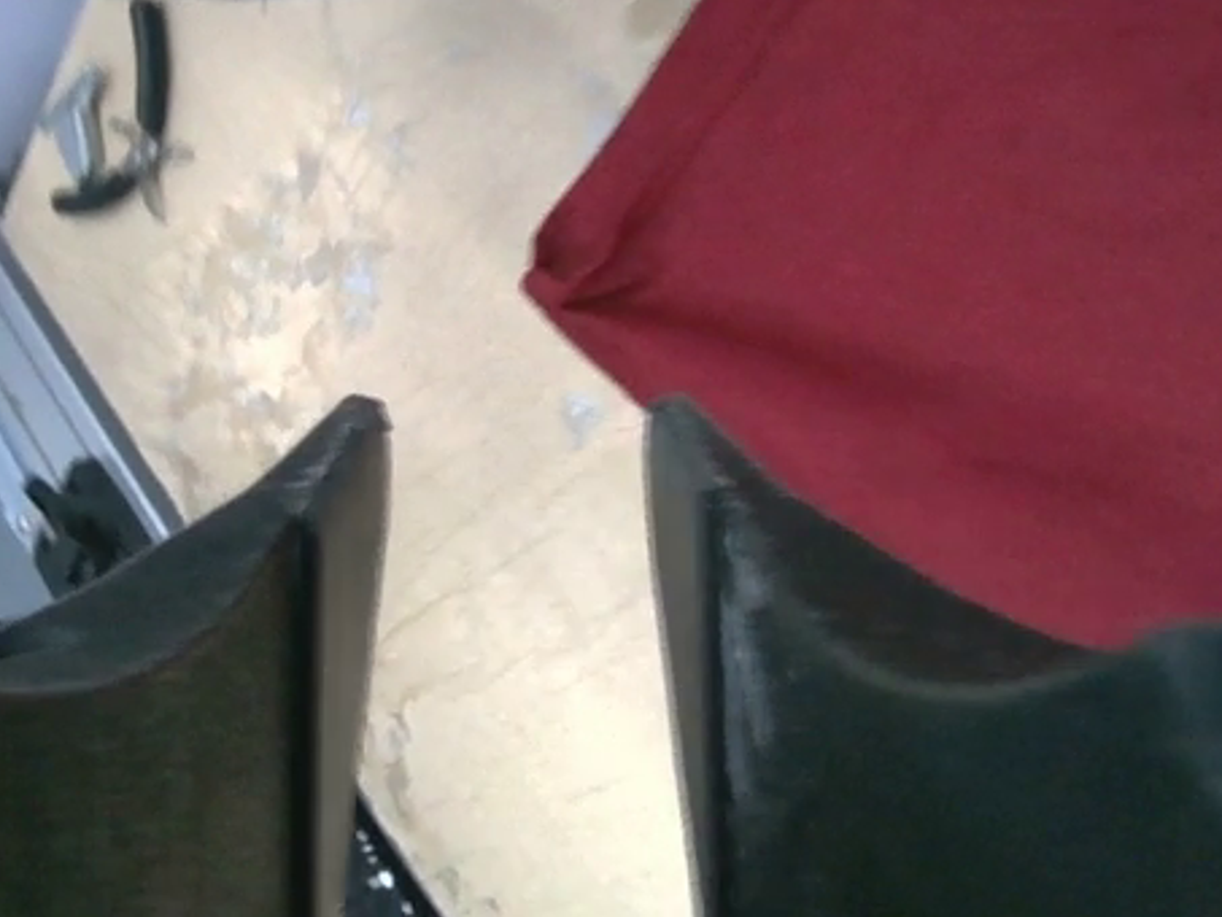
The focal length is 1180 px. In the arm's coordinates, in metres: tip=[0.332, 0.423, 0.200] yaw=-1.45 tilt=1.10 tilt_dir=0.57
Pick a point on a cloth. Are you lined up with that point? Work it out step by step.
Cloth: pixel (1107, 209)
Spot straight below the gripper: (999, 381)
Offset right in the picture: about 0.025 m
Offset up in the picture: about 0.040 m
Picture right, in the arm's axes = (cos(yaw), sin(yaw)) = (cos(-1.45), sin(-1.45)) = (0.121, -0.993)
Picture up, in the arm's axes = (-sin(yaw), cos(yaw)) = (0.993, 0.121)
Move = offset right * picture right + offset up * picture up = 0.025 * (0.121, -0.993) + 0.040 * (0.993, 0.121) = (0.043, -0.020) m
New position = tip + move = (0.332, 0.423) + (0.043, -0.020) = (0.375, 0.403) m
Distance to move = sqrt(0.043^2 + (-0.020)^2) = 0.047 m
Lined up (within 0.02 m)? 0.047 >= 0.02, so no
